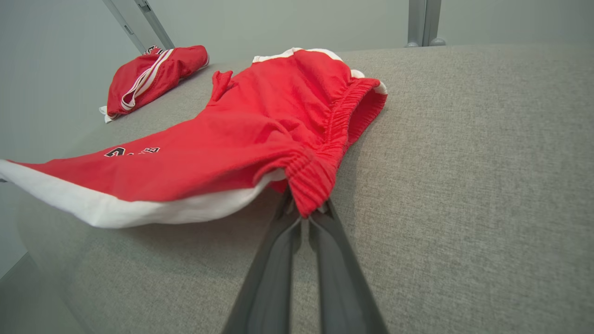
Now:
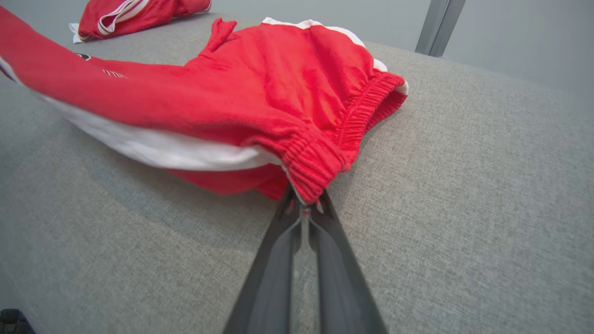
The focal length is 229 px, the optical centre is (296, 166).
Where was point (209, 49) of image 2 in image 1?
[214, 100]
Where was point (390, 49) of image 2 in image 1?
[374, 53]
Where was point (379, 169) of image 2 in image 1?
[374, 177]
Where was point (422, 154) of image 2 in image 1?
[414, 153]
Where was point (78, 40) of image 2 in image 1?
[108, 119]
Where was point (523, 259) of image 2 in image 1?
[530, 236]
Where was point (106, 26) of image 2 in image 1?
[127, 102]
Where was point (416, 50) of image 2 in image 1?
[407, 41]
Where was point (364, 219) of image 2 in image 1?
[366, 228]
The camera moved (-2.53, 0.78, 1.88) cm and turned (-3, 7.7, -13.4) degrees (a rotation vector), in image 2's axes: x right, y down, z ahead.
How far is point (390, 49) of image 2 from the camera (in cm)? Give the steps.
In image 1: (374, 53)
Lens distortion: small
Corrected for the turn = (374, 53) rotated by (3, -7.7, 13.4) degrees = (367, 61)
Shift in x = 367 - 390 = -23 px
Pixels from centre = 367 - 296 = 71 px
Depth = (focal length · move right - pixels from centre · move ahead) / shift = (229 · (-2.53) - 71 · 1.88) / (-23) = (-579.37 - 133.48) / (-23) = -712.85 / (-23) = 31.0 cm
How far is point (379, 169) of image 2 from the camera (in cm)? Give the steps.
In image 1: (374, 177)
Lens distortion: small
Corrected for the turn = (374, 177) rotated by (3, -7.7, 13.4) degrees = (338, 179)
Shift in x = 338 - 379 = -41 px
Pixels from centre = 338 - 296 = 42 px
Depth = (focal length · move right - pixels from centre · move ahead) / shift = (229 · (-2.53) - 42 · 1.88) / (-41) = (-579.37 - 78.96) / (-41) = -658.33 / (-41) = 16.1 cm
